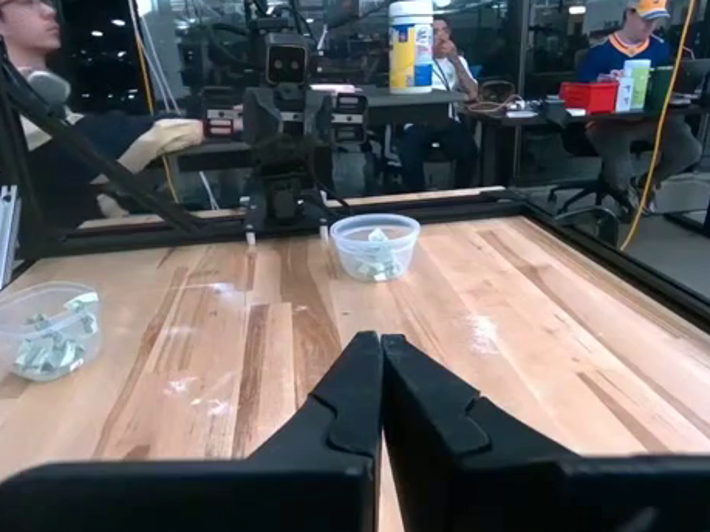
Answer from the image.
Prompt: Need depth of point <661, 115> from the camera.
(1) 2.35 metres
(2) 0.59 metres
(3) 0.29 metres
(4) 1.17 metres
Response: 1

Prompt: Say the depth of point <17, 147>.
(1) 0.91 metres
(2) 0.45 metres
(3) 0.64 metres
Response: 3

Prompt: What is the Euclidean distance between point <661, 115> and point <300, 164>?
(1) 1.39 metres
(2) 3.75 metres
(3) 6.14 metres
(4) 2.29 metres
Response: 4

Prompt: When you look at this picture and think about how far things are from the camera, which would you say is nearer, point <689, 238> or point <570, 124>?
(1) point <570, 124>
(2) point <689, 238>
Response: 1

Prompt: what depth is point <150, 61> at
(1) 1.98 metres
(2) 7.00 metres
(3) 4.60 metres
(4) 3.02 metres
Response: 4

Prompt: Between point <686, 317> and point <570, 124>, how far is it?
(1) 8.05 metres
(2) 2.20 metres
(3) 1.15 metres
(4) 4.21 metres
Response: 2

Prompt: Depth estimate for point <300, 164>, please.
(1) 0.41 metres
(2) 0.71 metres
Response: 2

